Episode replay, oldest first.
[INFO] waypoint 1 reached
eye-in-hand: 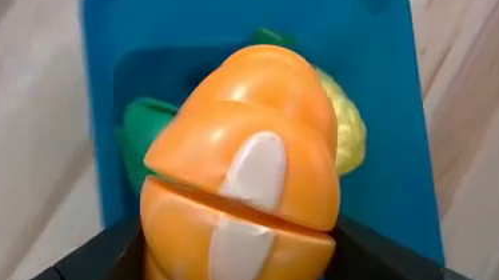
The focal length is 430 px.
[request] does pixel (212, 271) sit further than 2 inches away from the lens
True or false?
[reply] true
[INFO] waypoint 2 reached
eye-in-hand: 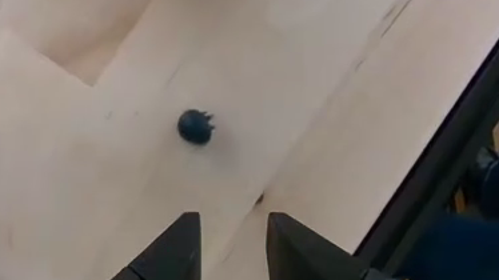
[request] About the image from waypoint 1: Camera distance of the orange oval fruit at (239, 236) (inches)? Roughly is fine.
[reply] approx. 3 inches
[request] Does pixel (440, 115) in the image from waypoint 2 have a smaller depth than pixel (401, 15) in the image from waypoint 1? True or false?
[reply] false
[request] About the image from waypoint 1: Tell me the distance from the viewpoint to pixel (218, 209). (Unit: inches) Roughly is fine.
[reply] approx. 3 inches
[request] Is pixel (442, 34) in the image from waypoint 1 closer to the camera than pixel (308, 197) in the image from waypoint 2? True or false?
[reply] false
